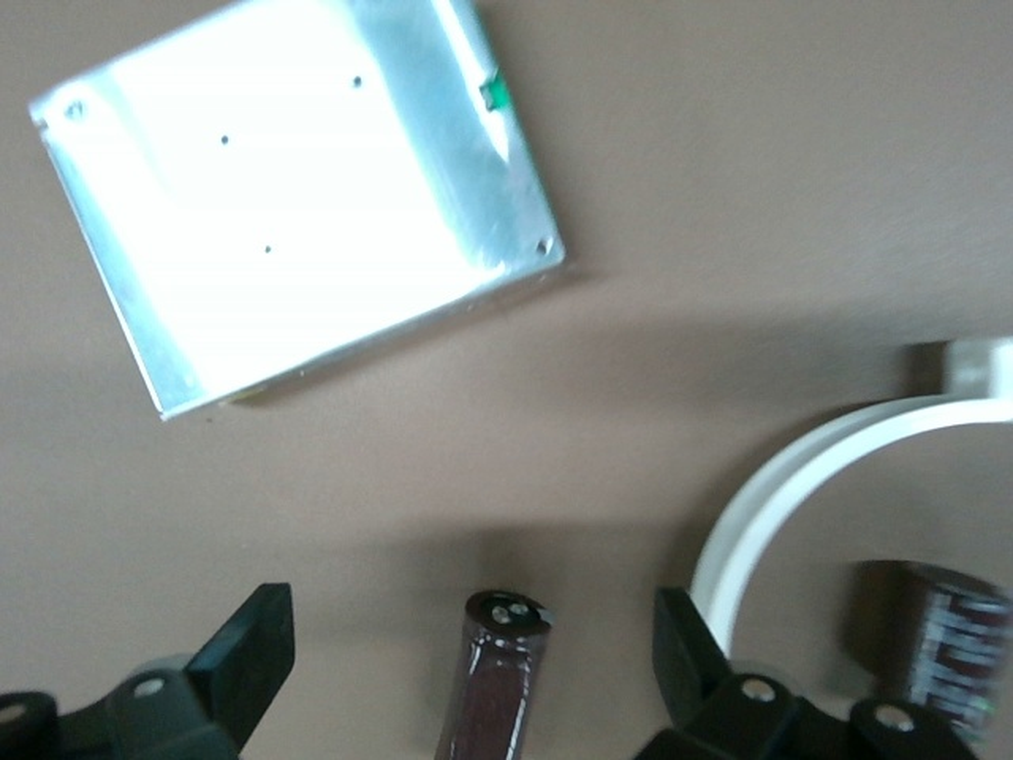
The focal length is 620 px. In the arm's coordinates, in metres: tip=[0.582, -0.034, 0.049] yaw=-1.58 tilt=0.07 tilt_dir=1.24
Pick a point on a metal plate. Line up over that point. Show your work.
Metal plate: at (296, 178)
Spot straight below the gripper: (494, 549)
Gap right in the picture: about -0.050 m
Gap up in the picture: about 0.122 m
Picture right, in the arm's axes = (cos(yaw), sin(yaw)) = (cos(-1.58), sin(-1.58)) = (-0.009, -1.000)
Picture up, in the arm's axes = (-sin(yaw), cos(yaw)) = (1.000, -0.009)
Move = gap right * picture right + gap up * picture up = -0.050 * (-0.009, -1.000) + 0.122 * (1.000, -0.009) = (0.122, 0.049) m
New position = tip + move = (0.582, -0.034) + (0.122, 0.049) = (0.704, 0.015) m
Distance to move = sqrt(0.122^2 + 0.049^2) = 0.131 m
Lined up to begin with (within 0.02 m)? 0.131 >= 0.02, so no
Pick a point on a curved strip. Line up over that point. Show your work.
Curved strip: at (785, 482)
Spot straight below the gripper: (494, 549)
Gap right in the picture: about 0.093 m
Gap up in the picture: about 0.030 m
Picture right, in the arm's axes = (cos(yaw), sin(yaw)) = (cos(-1.58), sin(-1.58)) = (-0.009, -1.000)
Picture up, in the arm's axes = (-sin(yaw), cos(yaw)) = (1.000, -0.009)
Move = gap right * picture right + gap up * picture up = 0.093 * (-0.009, -1.000) + 0.030 * (1.000, -0.009) = (0.029, -0.093) m
New position = tip + move = (0.582, -0.034) + (0.029, -0.093) = (0.611, -0.127) m
Distance to move = sqrt(0.029^2 + (-0.093)^2) = 0.097 m
Lined up to begin with (within 0.02 m)? 0.097 >= 0.02, so no
